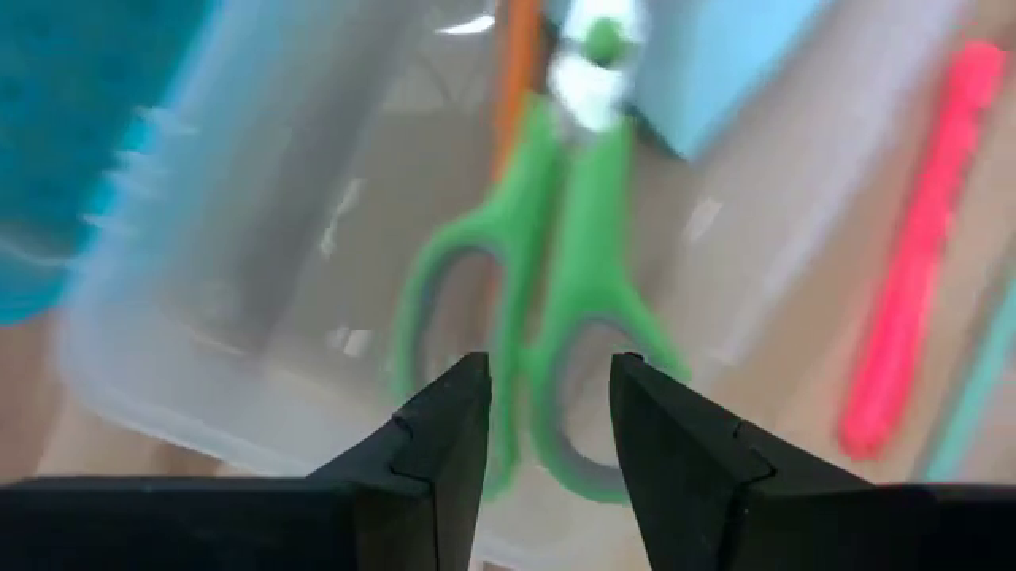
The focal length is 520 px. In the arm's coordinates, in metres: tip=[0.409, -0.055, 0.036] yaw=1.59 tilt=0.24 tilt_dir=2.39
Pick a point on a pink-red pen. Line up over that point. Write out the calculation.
Pink-red pen: pixel (891, 349)
Going straight down, the gripper lands at: (521, 329)
Gap right in the picture ≈ 0.126 m
Gap up in the picture ≈ -0.012 m
Picture right, in the arm's axes = (cos(yaw), sin(yaw)) = (cos(1.59), sin(1.59)) = (-0.019, 1.000)
Picture up, in the arm's axes = (-sin(yaw), cos(yaw)) = (-1.000, -0.019)
Move = gap right · picture right + gap up · picture up = 0.126 · (-0.019, 1.000) + (-0.012) · (-1.000, -0.019) = (0.010, 0.126) m
Goal = tip + move = (0.409, -0.055) + (0.010, 0.126) = (0.419, 0.071) m
Length of the move = √(0.010² + 0.126²) = 0.126 m
Lined up to begin with (within 0.02 m)? 0.126 ≥ 0.02, so no
